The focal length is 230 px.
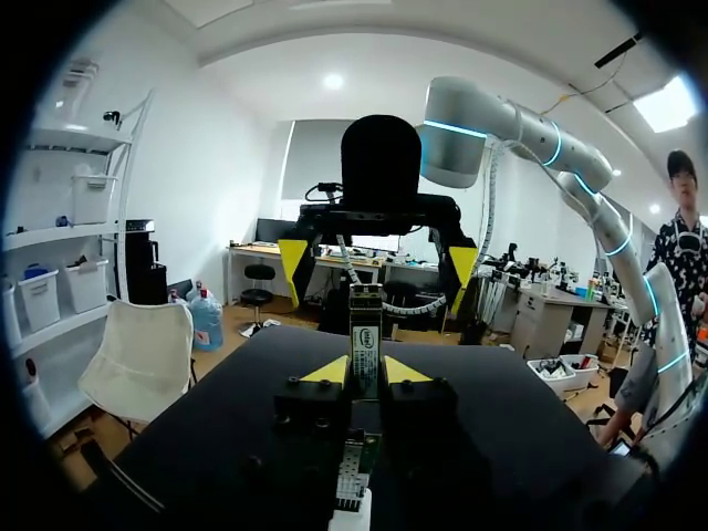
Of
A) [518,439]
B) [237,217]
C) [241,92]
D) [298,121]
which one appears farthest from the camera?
[298,121]

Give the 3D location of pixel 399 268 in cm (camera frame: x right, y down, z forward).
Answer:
(39.1, -2.8, 257.9)

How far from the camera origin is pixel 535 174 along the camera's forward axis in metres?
2.447

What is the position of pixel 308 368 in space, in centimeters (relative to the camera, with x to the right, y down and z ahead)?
(-10.9, 18.8, 41.0)

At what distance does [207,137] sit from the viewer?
1.687 m

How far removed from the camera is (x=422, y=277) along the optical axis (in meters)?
2.657

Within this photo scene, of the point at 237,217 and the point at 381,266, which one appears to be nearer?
the point at 381,266

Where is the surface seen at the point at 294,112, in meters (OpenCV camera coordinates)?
(-0.934, -2.115, 2.481)

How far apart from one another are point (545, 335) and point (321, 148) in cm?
331.6

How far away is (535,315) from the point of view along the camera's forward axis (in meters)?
1.457

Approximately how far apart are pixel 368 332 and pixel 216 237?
2745 millimetres

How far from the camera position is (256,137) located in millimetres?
2490

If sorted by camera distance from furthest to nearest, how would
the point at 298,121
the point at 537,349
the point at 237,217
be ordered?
1. the point at 298,121
2. the point at 237,217
3. the point at 537,349

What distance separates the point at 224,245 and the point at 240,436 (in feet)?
8.838

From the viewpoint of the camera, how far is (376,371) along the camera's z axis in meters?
0.107

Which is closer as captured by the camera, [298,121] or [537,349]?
[537,349]

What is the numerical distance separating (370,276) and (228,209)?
6.033ft

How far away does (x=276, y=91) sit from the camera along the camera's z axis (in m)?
1.906

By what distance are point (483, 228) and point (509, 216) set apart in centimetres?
41.2

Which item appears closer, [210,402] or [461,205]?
[210,402]

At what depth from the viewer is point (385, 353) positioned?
51.1 centimetres

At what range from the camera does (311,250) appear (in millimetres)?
150

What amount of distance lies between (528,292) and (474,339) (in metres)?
0.761
